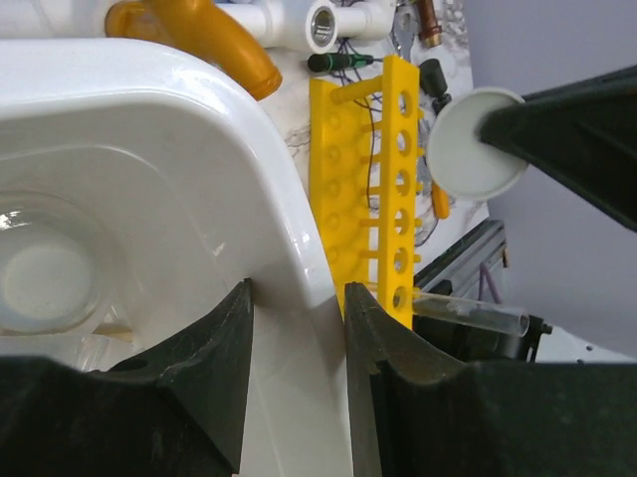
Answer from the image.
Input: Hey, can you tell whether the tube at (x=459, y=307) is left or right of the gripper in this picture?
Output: Right.
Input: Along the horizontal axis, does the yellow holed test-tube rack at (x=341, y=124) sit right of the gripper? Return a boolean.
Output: True
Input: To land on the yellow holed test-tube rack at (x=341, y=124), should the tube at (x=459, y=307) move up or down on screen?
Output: Up.
